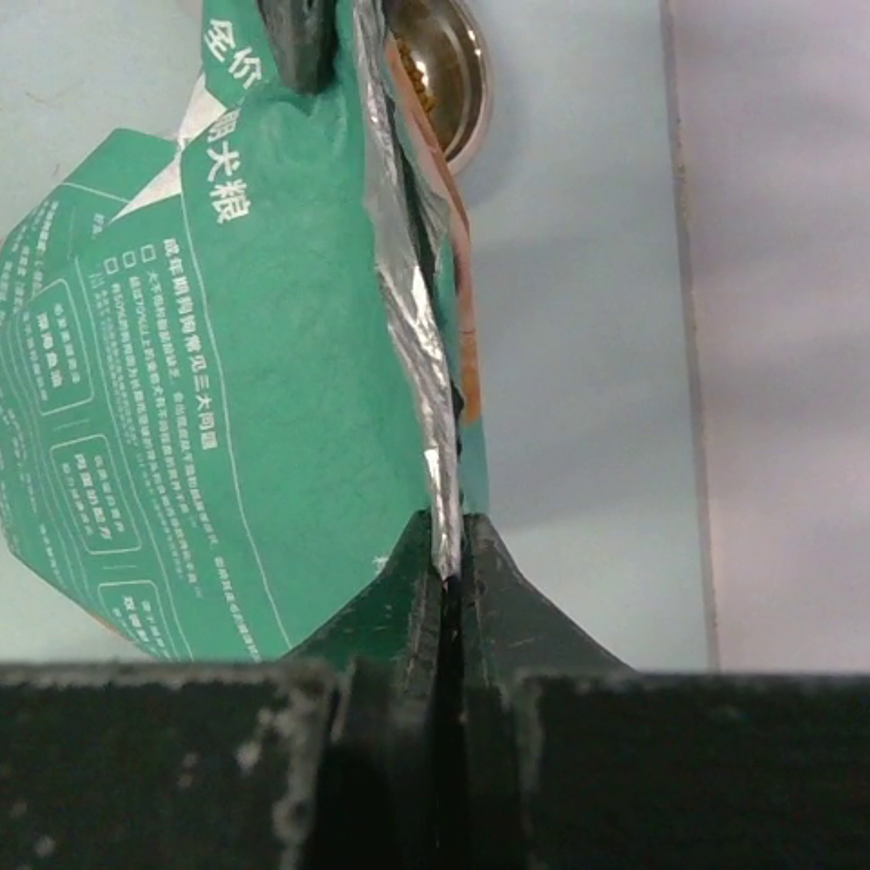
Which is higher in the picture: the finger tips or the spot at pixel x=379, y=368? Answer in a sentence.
In the picture, the spot at pixel x=379, y=368 appears higher than the finger tips.
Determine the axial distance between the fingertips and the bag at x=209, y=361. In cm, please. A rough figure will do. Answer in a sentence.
Along where the gripper points, the separation between its tips and the bag at x=209, y=361 is 4 cm.
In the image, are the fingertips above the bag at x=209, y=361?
No.
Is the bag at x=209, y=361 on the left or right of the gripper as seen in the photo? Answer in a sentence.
The lateral correction needed for the bag at x=209, y=361 is to the left.
